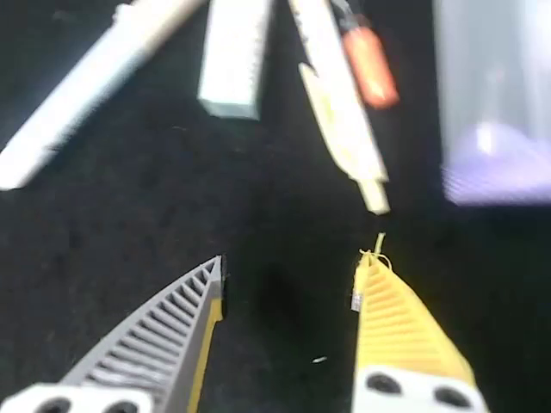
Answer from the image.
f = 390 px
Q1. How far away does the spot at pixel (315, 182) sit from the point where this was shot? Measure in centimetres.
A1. Roughly 14 centimetres.

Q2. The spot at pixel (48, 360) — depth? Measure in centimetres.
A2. Roughly 15 centimetres.

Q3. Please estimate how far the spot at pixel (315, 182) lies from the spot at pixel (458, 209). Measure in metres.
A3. Roughly 0.05 metres.

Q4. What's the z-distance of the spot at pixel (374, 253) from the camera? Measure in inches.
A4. Roughly 5 inches.

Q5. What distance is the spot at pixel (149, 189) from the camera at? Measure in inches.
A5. Roughly 6 inches.

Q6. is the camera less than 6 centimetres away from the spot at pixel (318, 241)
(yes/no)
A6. No.

